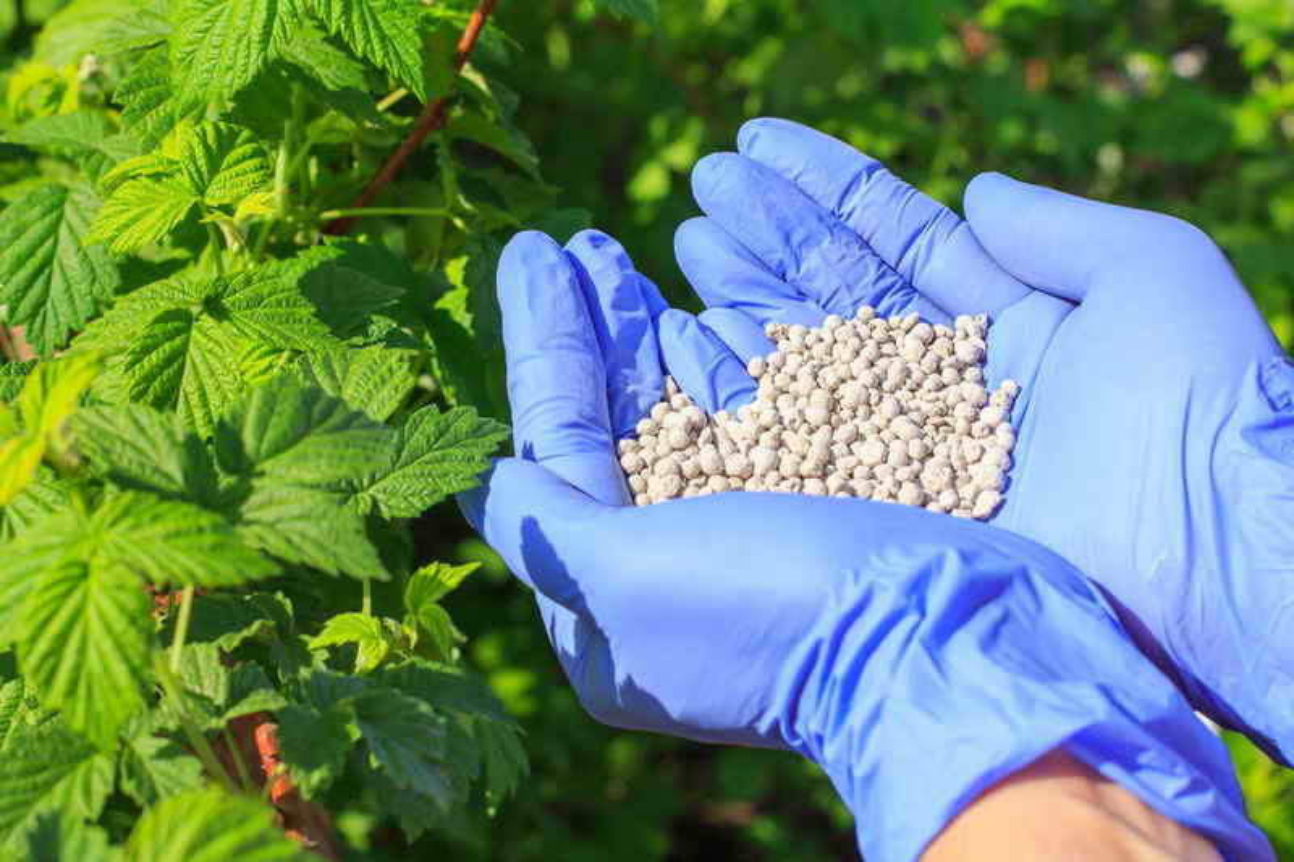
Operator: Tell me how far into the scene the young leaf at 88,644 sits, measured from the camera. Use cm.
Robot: 49.6
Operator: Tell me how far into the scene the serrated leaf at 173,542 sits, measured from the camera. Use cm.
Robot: 50.1
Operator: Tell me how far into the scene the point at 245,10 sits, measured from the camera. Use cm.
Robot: 62.1
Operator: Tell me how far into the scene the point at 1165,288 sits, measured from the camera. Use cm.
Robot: 70.7
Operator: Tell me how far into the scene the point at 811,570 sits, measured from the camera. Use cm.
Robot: 61.8
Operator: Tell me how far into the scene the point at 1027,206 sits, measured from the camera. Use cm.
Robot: 75.1
